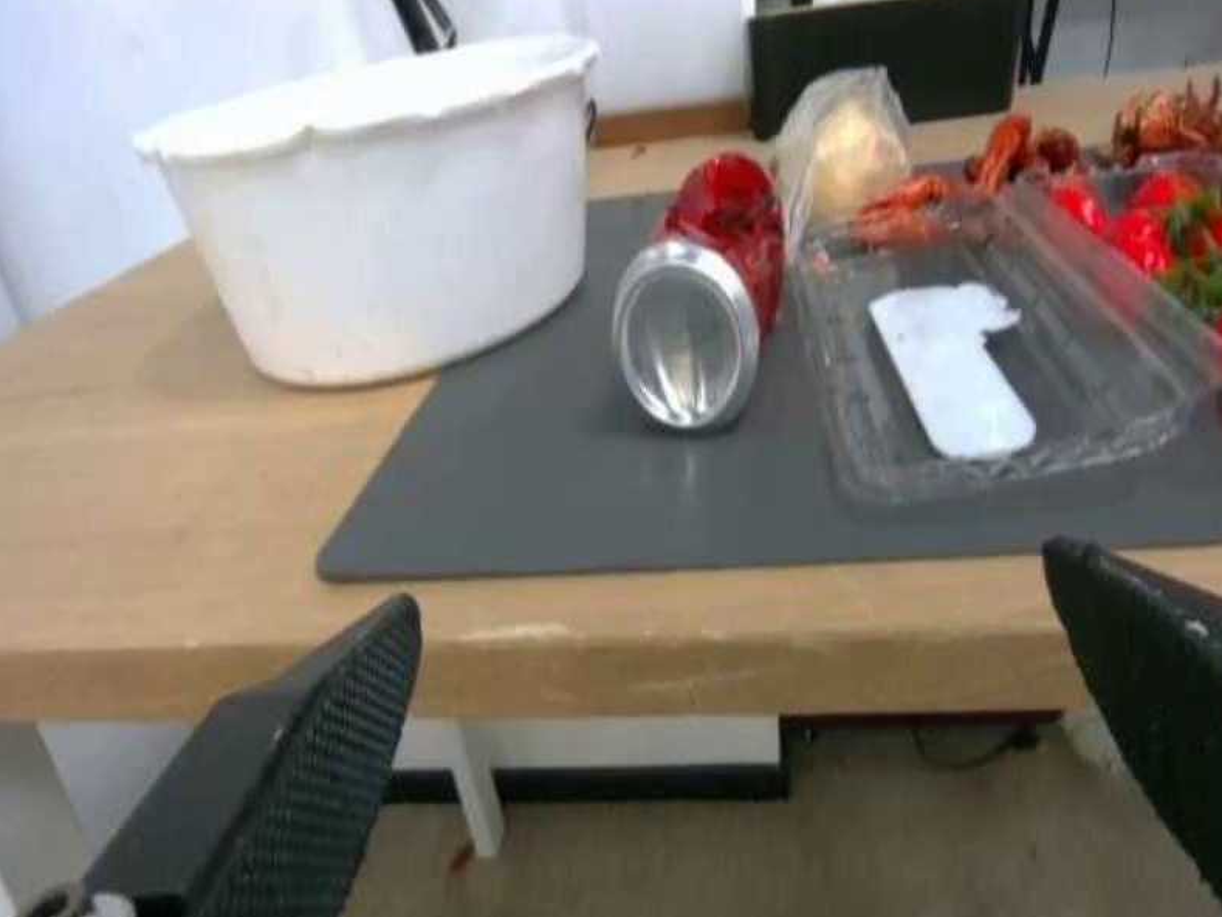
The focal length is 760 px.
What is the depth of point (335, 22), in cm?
80.4
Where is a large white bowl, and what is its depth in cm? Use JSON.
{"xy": [387, 211], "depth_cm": 32.8}
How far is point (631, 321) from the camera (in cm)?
28.1
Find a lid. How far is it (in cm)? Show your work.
Location: (688, 335)
Edges: (614, 328), (759, 341)
Size in the image = sqrt((759 - 614)**2 + (341 - 328)**2) = 146 px
True size ~ 5.4 cm
Distance from the camera = focal length * true size / size in the image = 760 * 5.4 / 146 = 28.1 cm
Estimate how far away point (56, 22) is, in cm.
83.3
